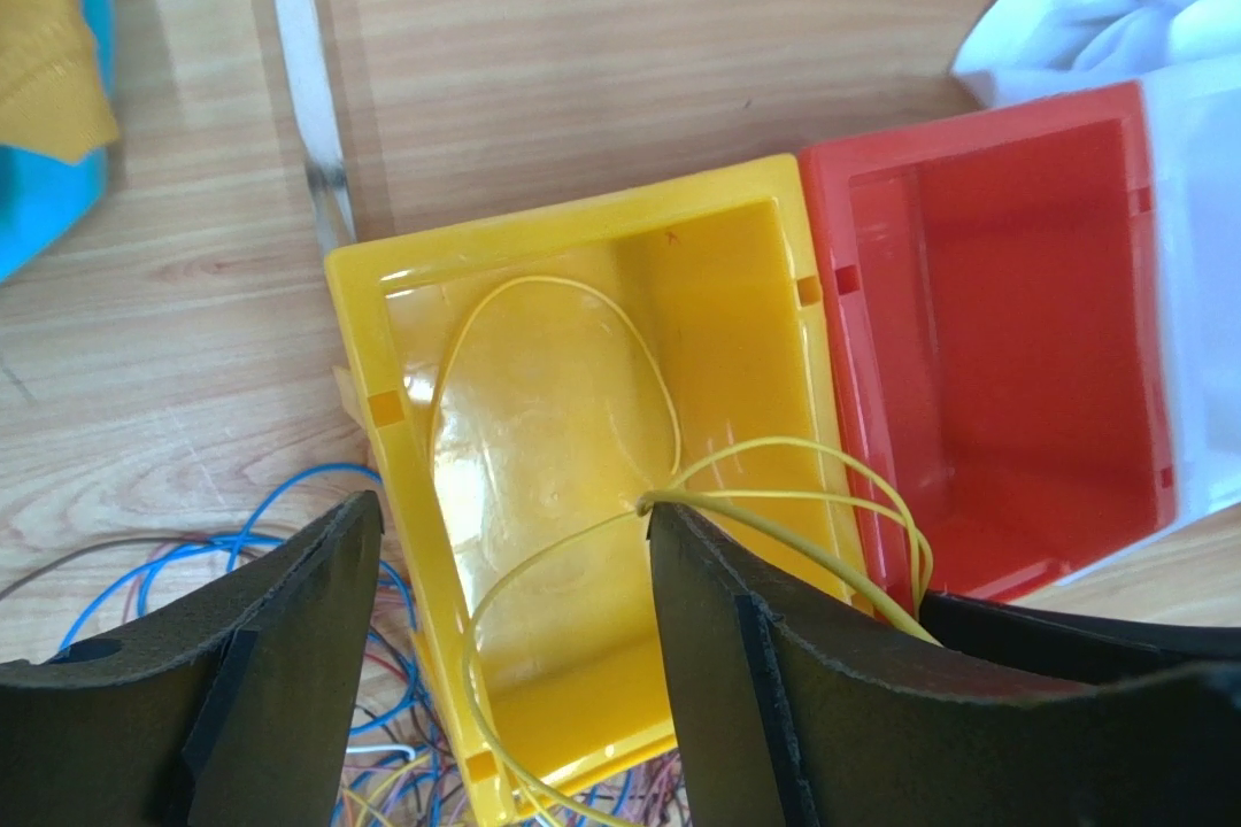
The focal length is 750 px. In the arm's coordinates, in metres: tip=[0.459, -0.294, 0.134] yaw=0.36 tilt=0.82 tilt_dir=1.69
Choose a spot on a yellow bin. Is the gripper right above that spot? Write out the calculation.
Yellow bin: pixel (546, 451)
Where the gripper would land: (435, 448)
Error right in the picture ~ 0.041 m
Error up in the picture ~ -0.003 m
Picture right, in the arm's axes = (cos(yaw), sin(yaw)) = (cos(0.36), sin(0.36)) = (0.936, 0.352)
Picture up, in the arm's axes = (-sin(yaw), cos(yaw)) = (-0.352, 0.936)
Move = error right * picture right + error up * picture up = 0.041 * (0.936, 0.352) + (-0.003) * (-0.352, 0.936) = (0.039, 0.012) m
New position = tip + move = (0.459, -0.294) + (0.039, 0.012) = (0.498, -0.282) m
Distance to move = sqrt(0.039**2 + 0.012**2) = 0.041 m
Lined up (within 0.02 m)? 0.041 >= 0.02, so no
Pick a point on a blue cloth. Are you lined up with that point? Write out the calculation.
Blue cloth: pixel (20, 196)
Where the gripper would land: (435, 448)
Error right in the picture ~ -0.116 m
Error up in the picture ~ 0.074 m
Picture right, in the arm's axes = (cos(yaw), sin(yaw)) = (cos(0.36), sin(0.36)) = (0.936, 0.352)
Picture up, in the arm's axes = (-sin(yaw), cos(yaw)) = (-0.352, 0.936)
Move = error right * picture right + error up * picture up = -0.116 * (0.936, 0.352) + 0.074 * (-0.352, 0.936) = (-0.135, 0.028) m
New position = tip + move = (0.459, -0.294) + (-0.135, 0.028) = (0.324, -0.266) m
Distance to move = sqrt((-0.135)**2 + 0.028**2) = 0.138 m
Lined up (within 0.02 m)? 0.138 >= 0.02, so no
